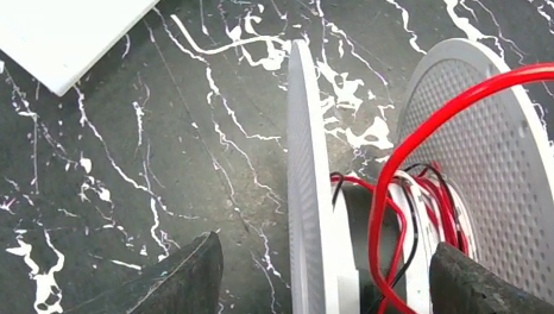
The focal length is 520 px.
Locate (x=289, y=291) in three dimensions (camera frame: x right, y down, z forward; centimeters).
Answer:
(0.8, 8.3, 31.3)

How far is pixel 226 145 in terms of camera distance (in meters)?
0.331

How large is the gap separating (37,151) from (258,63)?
0.146 m

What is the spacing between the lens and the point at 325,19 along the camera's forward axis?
348mm

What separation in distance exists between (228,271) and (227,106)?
0.341 feet

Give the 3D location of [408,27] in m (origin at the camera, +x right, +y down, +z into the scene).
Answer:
(0.090, -0.087, 0.347)

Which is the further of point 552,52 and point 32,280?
point 552,52

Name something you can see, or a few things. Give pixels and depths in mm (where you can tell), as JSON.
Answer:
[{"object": "white spool", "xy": [501, 174]}, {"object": "black marbled bench", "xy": [14, 198], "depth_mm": 323}]

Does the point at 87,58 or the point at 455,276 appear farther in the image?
the point at 87,58

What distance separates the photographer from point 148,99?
1.101 ft

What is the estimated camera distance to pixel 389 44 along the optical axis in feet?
1.131

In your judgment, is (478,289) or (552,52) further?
(552,52)

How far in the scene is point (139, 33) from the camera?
344mm

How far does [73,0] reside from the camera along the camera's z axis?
0.345 metres

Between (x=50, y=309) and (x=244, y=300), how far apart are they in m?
0.113

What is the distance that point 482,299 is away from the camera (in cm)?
9.4

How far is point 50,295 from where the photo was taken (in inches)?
12.30

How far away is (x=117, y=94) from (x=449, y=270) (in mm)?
267
